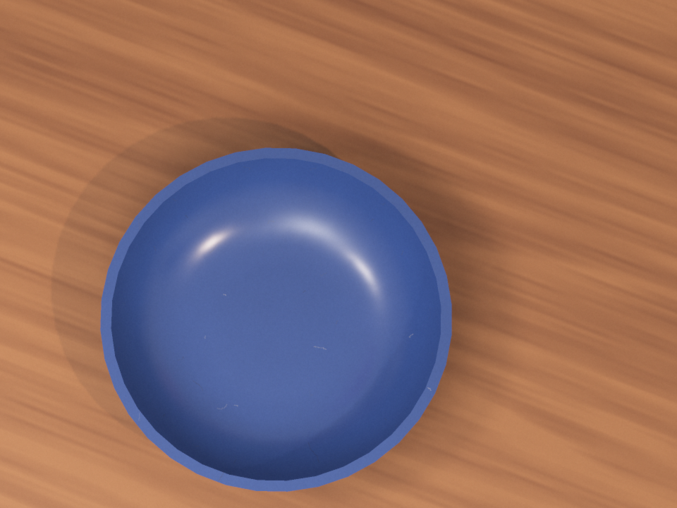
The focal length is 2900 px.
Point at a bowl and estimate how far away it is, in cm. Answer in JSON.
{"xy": [276, 319], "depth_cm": 81.9}
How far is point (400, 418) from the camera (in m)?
0.798
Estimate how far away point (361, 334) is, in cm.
81.8
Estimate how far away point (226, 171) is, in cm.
81.1
